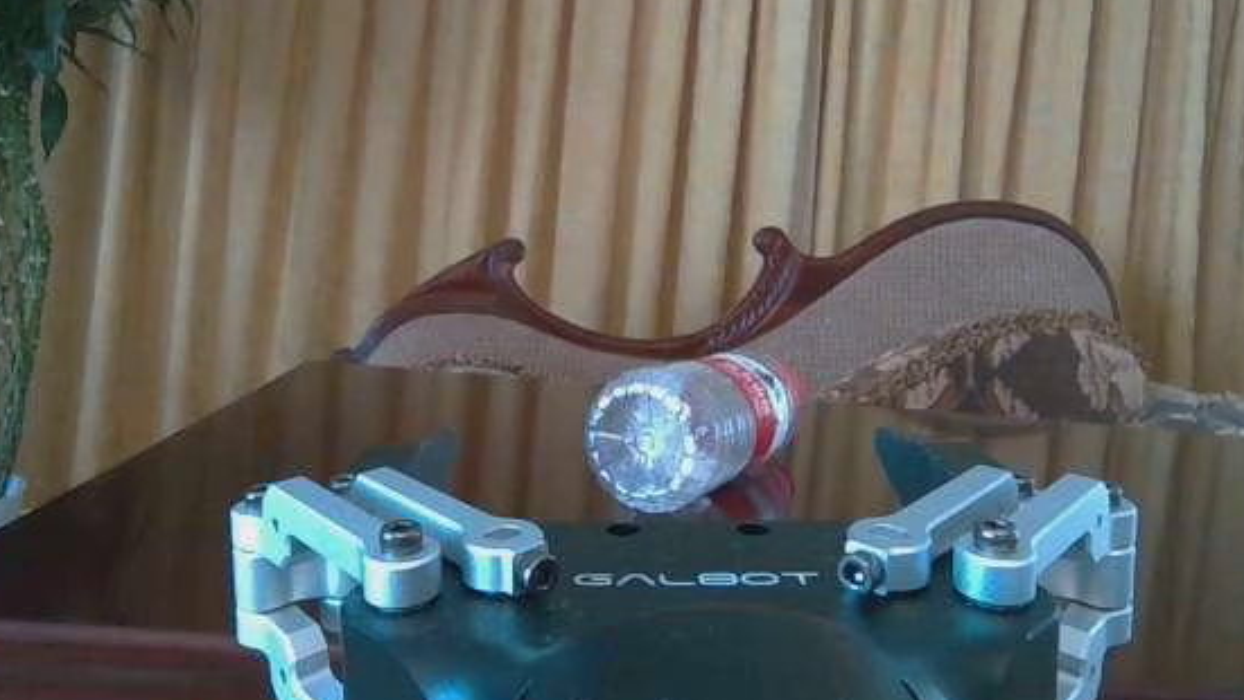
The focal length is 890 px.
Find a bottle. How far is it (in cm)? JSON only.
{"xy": [676, 430], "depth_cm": 38.1}
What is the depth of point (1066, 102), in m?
2.55
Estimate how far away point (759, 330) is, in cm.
190.1
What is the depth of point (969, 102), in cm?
251.9
